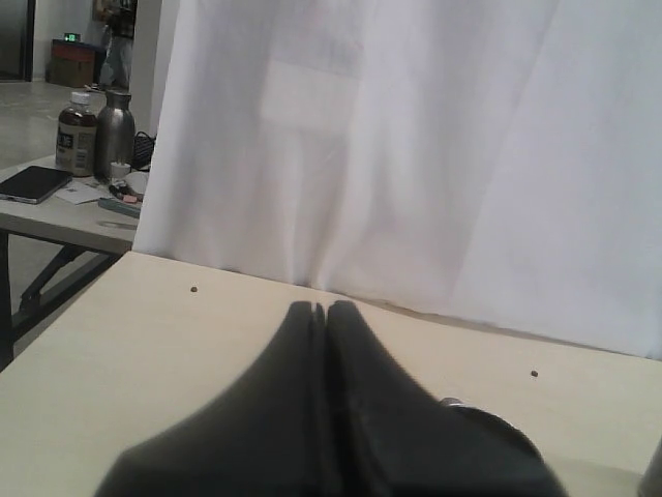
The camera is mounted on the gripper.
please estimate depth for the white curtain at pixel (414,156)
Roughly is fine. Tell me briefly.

About 27 inches from the camera.

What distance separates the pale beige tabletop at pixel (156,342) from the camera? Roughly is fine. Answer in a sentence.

I'd say 21 inches.

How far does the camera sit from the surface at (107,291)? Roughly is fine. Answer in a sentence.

It's 24 inches away.

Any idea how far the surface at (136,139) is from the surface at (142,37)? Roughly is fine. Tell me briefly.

approx 91 inches

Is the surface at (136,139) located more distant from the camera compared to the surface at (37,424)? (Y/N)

Y.

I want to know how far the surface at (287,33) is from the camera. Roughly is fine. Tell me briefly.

Depth: 25 inches.

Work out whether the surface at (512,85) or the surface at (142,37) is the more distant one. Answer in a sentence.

I'd go with the surface at (142,37).

